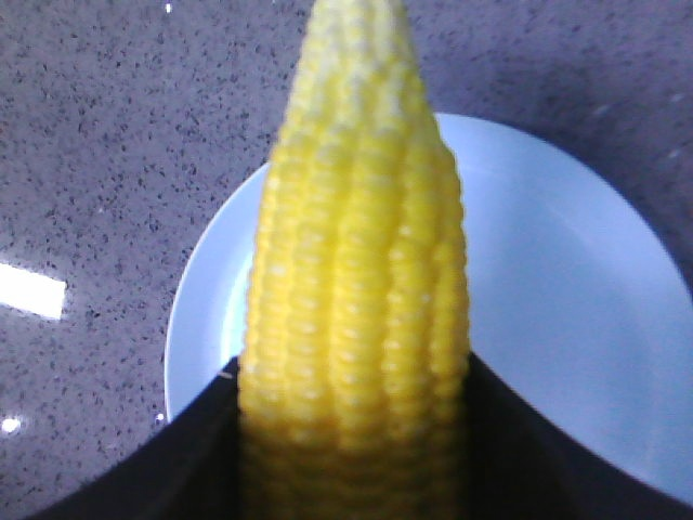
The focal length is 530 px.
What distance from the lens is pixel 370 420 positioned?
3.17 inches

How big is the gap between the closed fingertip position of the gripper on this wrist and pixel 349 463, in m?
0.04

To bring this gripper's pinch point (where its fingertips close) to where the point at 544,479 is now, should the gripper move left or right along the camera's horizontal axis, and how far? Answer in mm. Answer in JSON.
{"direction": "right", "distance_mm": 23}

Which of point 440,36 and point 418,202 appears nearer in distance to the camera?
point 418,202

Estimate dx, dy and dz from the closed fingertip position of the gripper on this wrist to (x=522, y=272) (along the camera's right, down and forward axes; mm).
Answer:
(63, -23, 79)

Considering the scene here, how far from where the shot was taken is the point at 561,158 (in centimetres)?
17.9

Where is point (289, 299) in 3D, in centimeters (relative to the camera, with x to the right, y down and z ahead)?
(-0.9, 0.8, 8.5)

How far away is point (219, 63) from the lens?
0.784ft

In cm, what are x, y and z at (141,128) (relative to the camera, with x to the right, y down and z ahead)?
(-9.3, -5.5, 24.6)

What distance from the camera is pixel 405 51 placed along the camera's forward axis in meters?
0.10

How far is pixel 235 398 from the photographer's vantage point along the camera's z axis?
0.09m

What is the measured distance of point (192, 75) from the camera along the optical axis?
24.2 cm

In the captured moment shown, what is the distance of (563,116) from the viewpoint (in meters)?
0.20

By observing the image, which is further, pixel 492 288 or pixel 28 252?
pixel 28 252

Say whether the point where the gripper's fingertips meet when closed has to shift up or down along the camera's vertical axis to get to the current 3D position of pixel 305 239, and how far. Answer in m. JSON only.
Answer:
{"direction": "up", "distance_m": 0.033}

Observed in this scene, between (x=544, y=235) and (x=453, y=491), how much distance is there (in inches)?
5.50

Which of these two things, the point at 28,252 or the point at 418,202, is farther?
the point at 28,252

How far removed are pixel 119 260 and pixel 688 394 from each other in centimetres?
22.9

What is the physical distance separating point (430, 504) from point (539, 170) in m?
0.13

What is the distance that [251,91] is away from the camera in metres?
0.23

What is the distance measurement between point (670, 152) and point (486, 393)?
14.8 cm

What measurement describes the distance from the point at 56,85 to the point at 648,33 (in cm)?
25.8

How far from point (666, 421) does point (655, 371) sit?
1.7 centimetres

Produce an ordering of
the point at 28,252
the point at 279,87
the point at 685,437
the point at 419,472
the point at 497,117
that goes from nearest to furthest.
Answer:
the point at 419,472, the point at 685,437, the point at 497,117, the point at 279,87, the point at 28,252

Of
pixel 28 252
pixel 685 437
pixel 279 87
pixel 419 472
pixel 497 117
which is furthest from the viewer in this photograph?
pixel 28 252

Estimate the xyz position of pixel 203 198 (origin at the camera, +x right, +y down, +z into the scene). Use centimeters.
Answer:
(-6.2, -2.1, 23.5)

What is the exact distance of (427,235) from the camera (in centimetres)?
8.7
